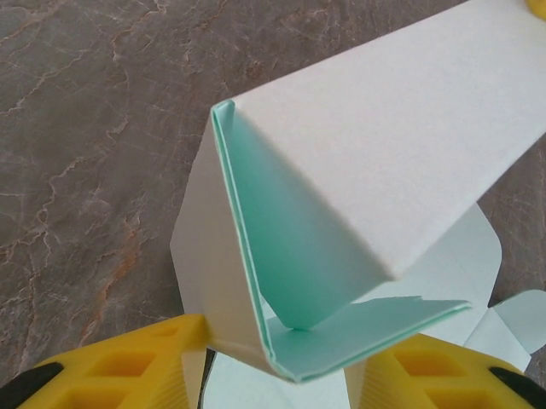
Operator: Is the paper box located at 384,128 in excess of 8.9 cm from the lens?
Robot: nope
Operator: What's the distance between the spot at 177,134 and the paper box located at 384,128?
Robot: About 13.9 cm, straight-line.
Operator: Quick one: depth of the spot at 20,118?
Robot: I'd estimate 15.2 cm.
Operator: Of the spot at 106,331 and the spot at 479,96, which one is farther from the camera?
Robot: Farther: the spot at 106,331
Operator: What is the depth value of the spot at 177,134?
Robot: 17.8 cm from the camera.
